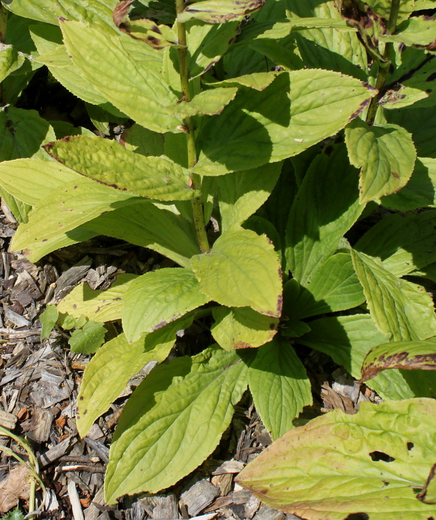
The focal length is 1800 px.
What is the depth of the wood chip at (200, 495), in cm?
163.1
